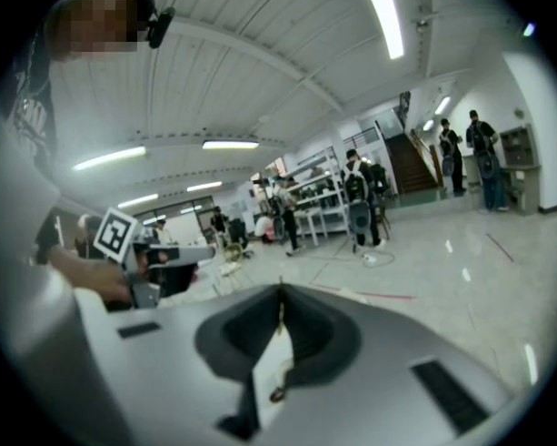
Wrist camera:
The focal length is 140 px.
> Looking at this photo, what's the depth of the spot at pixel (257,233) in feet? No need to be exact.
15 feet
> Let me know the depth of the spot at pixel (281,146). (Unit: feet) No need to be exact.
12 feet
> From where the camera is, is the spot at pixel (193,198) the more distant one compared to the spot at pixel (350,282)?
yep
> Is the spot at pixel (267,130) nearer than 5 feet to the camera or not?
nope
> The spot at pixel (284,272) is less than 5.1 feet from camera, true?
nope
